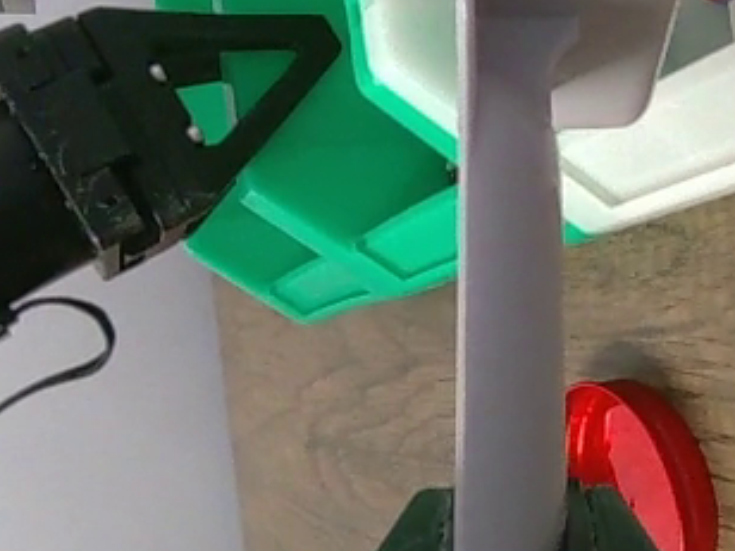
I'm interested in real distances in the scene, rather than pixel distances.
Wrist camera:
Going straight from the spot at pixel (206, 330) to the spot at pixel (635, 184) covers 663 mm.
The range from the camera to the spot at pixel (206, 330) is 818 mm.
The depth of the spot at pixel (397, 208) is 322 mm.
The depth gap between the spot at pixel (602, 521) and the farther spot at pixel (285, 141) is 230 mm.
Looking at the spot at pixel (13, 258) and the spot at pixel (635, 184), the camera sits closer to the spot at pixel (635, 184).
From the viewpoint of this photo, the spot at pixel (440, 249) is 287 mm away.
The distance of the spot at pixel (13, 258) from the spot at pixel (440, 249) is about 122 mm.
